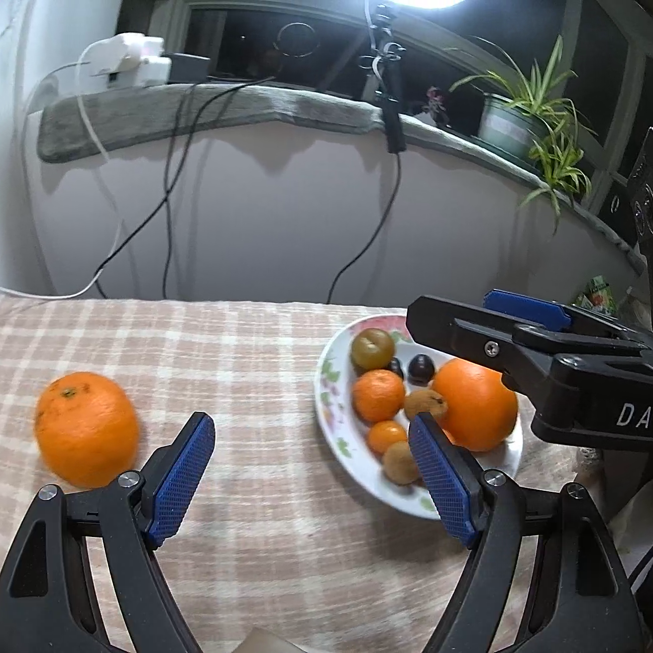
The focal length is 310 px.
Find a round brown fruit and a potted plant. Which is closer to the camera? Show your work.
Round brown fruit: at (372, 347), depth: about 22.2 cm
Potted plant: at (517, 118), depth: about 34.5 cm
Comparison: 22.2 < 34.5
Answer: round brown fruit
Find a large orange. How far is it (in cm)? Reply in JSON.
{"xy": [481, 416], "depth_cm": 18.2}
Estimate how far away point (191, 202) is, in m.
0.349
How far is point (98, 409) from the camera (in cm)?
13.8
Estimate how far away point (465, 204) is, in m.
0.408
